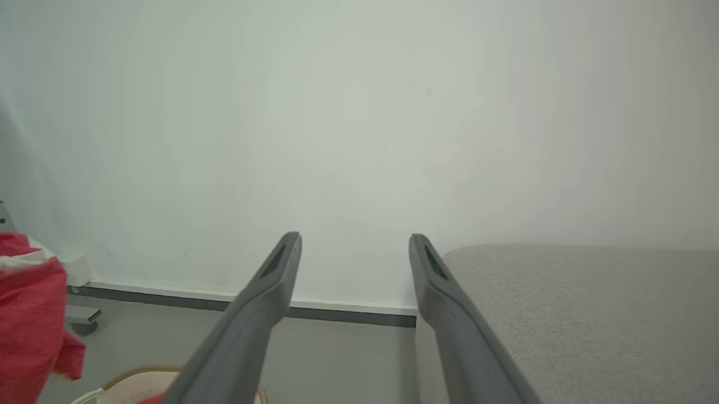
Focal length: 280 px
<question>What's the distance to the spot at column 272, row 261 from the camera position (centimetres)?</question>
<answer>9.1 centimetres</answer>
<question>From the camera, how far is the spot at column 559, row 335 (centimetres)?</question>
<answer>28.6 centimetres</answer>
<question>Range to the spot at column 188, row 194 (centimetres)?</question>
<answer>67.4 centimetres</answer>
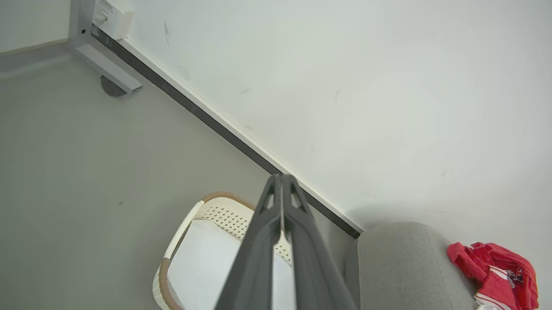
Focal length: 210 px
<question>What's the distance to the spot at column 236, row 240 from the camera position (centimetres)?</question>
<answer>51.3 centimetres</answer>
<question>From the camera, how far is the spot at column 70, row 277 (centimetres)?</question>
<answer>33.2 centimetres</answer>
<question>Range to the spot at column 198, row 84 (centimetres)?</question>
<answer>64.9 centimetres</answer>
